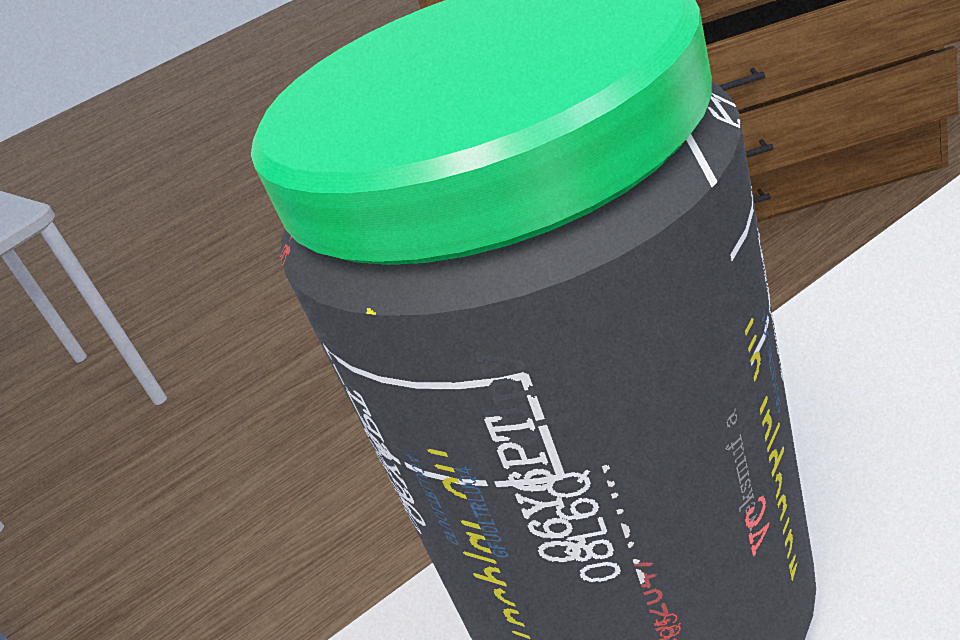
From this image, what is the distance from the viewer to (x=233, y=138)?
312.6 cm

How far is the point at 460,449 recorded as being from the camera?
0.476 ft

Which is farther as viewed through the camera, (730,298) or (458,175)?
(730,298)

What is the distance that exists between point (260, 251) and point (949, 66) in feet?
5.158

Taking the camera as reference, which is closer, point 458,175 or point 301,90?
point 458,175

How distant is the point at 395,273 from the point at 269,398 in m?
1.753

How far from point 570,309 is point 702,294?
0.073 feet

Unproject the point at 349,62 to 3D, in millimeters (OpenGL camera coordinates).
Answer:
(-22, 44, -163)

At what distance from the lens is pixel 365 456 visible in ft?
5.260

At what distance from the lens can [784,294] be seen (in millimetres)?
1606

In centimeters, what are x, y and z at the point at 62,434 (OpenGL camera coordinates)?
(-86.5, -23.7, -196.1)

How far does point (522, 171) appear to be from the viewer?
119 millimetres

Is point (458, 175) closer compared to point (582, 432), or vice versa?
point (458, 175)

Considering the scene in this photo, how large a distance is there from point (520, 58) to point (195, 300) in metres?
2.235

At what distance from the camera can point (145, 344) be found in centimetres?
216.5

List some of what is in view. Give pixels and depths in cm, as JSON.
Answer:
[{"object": "jar", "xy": [552, 314], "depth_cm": 12.8}]

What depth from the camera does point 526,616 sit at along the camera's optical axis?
169mm

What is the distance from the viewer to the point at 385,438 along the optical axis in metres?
0.157
